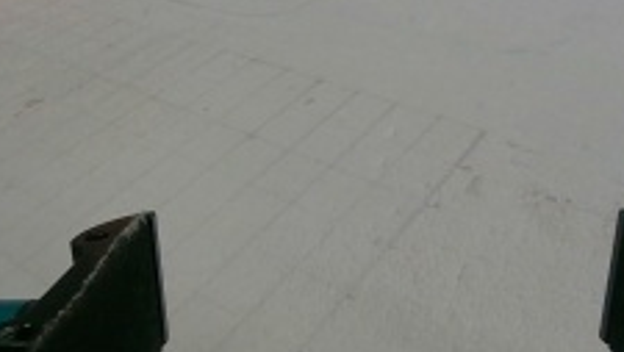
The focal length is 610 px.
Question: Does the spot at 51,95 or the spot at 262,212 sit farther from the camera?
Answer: the spot at 51,95

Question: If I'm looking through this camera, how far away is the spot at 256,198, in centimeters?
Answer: 21.4 centimeters

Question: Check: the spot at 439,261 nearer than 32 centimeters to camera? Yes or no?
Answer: yes

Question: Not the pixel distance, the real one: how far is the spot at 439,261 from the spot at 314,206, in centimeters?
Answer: 4.8 centimeters

